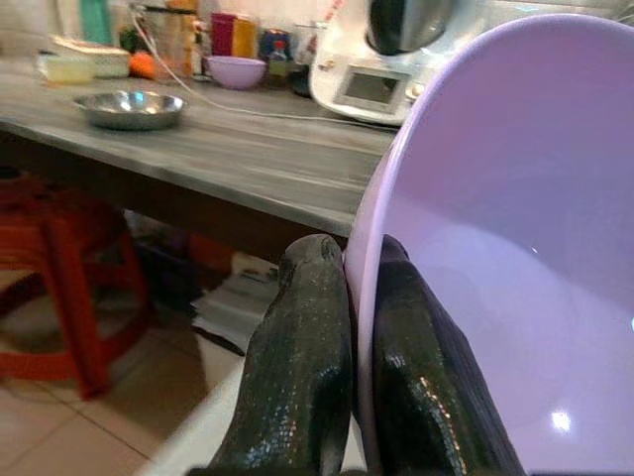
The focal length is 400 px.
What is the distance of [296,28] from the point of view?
1.033 metres

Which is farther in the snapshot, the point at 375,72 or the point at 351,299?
the point at 375,72

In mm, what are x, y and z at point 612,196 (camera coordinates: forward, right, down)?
(132, 98, -11)

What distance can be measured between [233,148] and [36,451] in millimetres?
841

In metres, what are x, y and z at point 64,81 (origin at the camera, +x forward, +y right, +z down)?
(0.833, -0.523, -0.310)

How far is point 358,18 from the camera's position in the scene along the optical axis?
805mm

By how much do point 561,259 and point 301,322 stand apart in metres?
0.120

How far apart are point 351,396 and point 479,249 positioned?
0.089 meters

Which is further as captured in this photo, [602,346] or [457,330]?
[602,346]

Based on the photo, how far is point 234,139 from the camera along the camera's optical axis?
57.9 cm

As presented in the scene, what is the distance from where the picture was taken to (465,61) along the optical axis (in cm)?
8.0

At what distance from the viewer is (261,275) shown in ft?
3.508

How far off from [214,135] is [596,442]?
55.4 centimetres

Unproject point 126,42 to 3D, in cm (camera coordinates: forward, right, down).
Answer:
(111.0, -52.7, -52.4)

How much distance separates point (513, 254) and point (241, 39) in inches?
42.46

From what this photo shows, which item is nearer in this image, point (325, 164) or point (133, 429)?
point (325, 164)

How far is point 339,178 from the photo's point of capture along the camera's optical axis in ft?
1.553

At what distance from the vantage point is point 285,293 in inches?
2.74

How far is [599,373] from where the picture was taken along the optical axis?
137 mm

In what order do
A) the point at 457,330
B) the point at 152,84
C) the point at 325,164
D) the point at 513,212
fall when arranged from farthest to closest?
the point at 152,84
the point at 325,164
the point at 513,212
the point at 457,330

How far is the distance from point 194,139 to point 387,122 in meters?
0.339

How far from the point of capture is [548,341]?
139 mm

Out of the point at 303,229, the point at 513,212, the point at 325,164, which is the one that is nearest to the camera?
the point at 513,212
